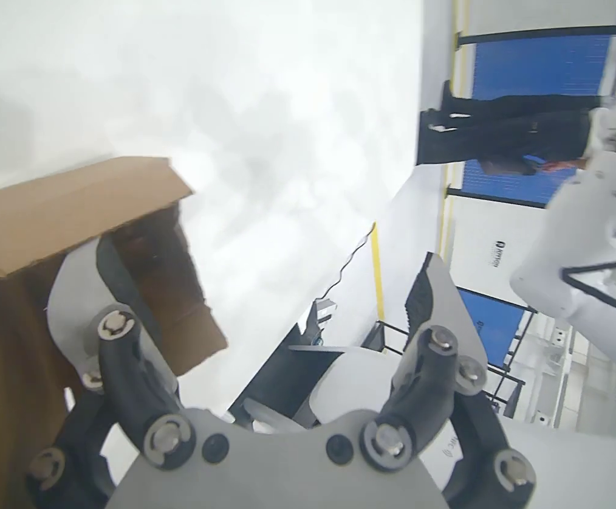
Query: Quick one: point (x=475, y=368) or point (x=364, y=119), which is farther out from the camera?
Result: Point (x=364, y=119)
Query: Depth reading at point (x=249, y=44)?
Result: ~24 cm
Query: I'd like the distance from the camera to point (x=101, y=281).
Result: ~8 cm
Query: How far does point (x=576, y=74) lie from the point of view of this shot?
Result: ~219 cm
